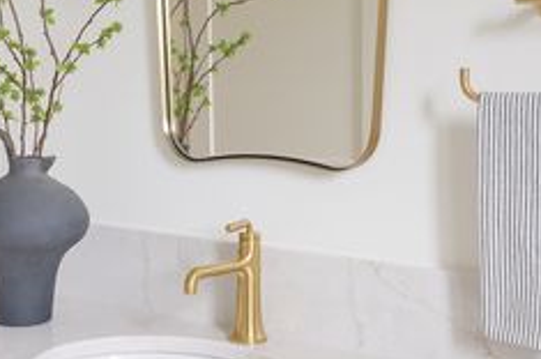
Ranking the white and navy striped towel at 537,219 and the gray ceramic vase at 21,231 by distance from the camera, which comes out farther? It's the gray ceramic vase.
